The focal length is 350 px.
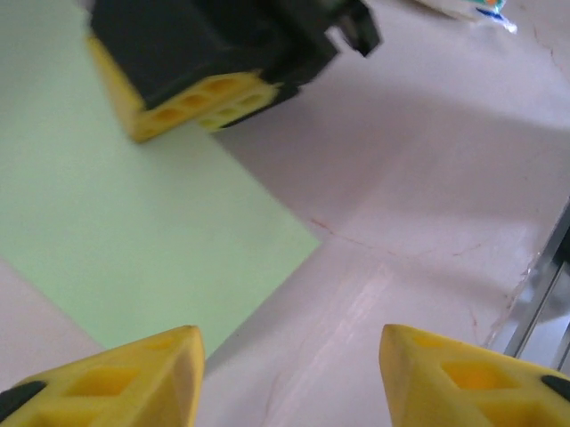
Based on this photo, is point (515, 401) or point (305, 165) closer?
point (515, 401)

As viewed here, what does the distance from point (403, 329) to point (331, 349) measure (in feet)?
0.322

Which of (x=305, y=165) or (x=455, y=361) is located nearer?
(x=455, y=361)

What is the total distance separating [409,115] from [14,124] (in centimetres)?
21.3

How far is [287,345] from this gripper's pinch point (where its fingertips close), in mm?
82

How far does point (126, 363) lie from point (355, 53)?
0.696 feet

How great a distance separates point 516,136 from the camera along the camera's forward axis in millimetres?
240

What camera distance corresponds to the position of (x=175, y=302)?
157 millimetres

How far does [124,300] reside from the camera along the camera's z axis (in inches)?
6.11

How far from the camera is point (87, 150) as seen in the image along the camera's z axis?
16.5cm

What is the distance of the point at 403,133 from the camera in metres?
0.216

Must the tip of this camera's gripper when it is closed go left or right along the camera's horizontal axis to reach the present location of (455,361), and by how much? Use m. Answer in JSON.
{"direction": "right", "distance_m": 0.033}

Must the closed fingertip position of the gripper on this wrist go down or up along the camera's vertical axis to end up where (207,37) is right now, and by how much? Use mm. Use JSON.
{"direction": "up", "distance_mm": 84}

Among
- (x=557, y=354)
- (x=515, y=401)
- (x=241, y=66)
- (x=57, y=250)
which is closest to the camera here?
(x=515, y=401)

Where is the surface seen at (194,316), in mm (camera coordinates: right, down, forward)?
(-40, 46, 155)

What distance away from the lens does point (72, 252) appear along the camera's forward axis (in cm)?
15.5

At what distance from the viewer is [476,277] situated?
0.678 feet

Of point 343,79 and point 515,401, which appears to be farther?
point 343,79

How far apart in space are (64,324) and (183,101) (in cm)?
10.9

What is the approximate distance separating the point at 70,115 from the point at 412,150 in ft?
0.617

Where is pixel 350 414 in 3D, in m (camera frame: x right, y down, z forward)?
(0.032, 0.099, 0.170)

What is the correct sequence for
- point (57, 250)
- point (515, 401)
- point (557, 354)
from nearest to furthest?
point (515, 401), point (57, 250), point (557, 354)

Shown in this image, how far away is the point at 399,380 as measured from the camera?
80 mm

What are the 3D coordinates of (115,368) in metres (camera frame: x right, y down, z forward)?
(-0.035, 0.032, 0.072)

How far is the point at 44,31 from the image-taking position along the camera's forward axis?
17.3cm

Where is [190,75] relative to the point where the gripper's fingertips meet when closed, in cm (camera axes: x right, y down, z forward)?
(-2.9, -7.5, 0.8)

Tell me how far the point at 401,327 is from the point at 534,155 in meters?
0.223
